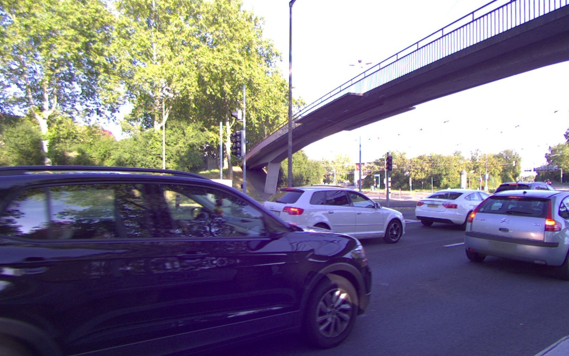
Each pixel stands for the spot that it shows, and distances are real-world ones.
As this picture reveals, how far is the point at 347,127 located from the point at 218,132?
66.4 ft

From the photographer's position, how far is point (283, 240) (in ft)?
9.53

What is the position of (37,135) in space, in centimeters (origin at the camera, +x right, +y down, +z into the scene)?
(-2470, -403, 3472)

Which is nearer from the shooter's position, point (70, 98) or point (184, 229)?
point (184, 229)

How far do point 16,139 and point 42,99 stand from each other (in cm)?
742

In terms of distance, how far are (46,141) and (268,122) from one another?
30.5 metres

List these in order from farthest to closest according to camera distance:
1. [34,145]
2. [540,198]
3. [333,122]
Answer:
[34,145], [333,122], [540,198]

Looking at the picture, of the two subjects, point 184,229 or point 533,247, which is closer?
point 184,229

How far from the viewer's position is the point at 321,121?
1084 inches

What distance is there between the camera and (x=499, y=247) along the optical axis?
19.5ft

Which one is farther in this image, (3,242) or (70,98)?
(70,98)

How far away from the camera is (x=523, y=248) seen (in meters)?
5.70

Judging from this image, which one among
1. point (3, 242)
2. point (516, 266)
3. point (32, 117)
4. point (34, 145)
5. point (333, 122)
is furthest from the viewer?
point (32, 117)

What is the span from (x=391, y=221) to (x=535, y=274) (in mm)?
3408

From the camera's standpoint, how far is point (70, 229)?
2.34 metres

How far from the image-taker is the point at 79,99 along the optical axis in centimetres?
4069

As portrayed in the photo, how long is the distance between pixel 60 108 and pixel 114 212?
1564 inches

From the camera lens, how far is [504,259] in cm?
598

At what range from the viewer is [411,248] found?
823cm

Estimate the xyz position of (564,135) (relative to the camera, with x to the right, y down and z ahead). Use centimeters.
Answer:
(5114, -744, 6140)

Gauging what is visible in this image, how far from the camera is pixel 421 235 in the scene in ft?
33.7

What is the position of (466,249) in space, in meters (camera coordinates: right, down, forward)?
(3.59, 1.34, 6.60)

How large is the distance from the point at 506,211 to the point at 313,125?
77.9 ft
